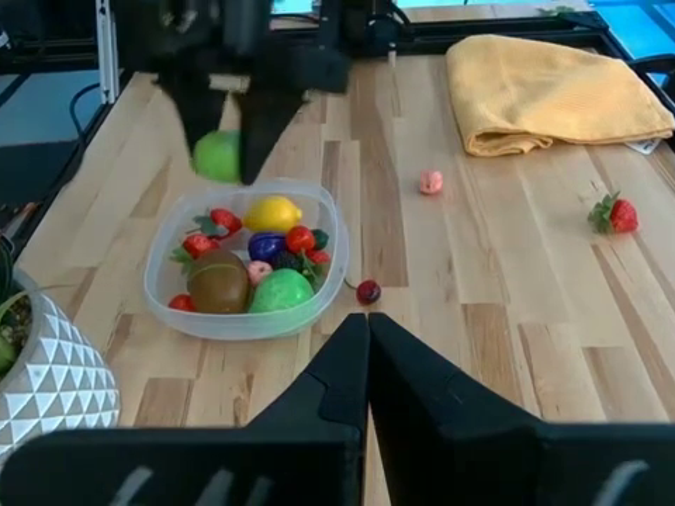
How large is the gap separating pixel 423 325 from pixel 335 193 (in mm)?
187

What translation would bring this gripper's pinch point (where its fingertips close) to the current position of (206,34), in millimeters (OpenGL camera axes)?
(-92, 158, -178)

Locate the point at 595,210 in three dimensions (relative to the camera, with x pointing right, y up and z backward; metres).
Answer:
(0.256, 0.043, -0.456)

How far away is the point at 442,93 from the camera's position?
0.629 metres

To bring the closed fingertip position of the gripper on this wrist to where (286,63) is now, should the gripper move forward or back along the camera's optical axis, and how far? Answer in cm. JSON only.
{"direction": "forward", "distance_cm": 18.5}

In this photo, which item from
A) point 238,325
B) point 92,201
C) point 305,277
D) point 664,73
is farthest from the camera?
point 664,73

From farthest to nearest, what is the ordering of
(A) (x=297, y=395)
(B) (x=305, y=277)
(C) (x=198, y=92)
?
(B) (x=305, y=277) > (C) (x=198, y=92) > (A) (x=297, y=395)

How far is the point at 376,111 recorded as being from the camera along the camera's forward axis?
1.987 feet

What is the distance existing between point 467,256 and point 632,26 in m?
3.073

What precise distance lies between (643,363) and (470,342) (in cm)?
13.2

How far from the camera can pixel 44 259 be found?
455 millimetres

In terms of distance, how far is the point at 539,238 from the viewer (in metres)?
0.446

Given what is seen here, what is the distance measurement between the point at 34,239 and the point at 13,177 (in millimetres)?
121

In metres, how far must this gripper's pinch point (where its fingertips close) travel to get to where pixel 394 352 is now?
0.027

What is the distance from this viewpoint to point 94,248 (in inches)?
18.23

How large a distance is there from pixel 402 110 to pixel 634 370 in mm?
402

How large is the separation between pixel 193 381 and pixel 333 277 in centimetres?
14.3

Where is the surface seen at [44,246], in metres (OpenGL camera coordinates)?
(-0.307, 0.007, -0.467)

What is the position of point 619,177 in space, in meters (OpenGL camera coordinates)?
(0.307, 0.082, -0.500)

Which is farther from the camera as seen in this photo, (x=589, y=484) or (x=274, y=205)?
(x=274, y=205)

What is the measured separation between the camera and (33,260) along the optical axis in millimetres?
456

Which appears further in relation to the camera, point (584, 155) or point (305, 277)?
point (584, 155)

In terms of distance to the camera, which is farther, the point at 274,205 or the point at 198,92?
the point at 274,205

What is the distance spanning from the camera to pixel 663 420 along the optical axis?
32.8 cm

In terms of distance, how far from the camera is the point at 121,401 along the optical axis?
354 mm

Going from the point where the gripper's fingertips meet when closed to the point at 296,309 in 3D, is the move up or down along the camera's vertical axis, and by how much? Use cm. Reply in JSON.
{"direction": "down", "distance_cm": 2.7}

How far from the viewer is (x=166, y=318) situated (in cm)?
36.5
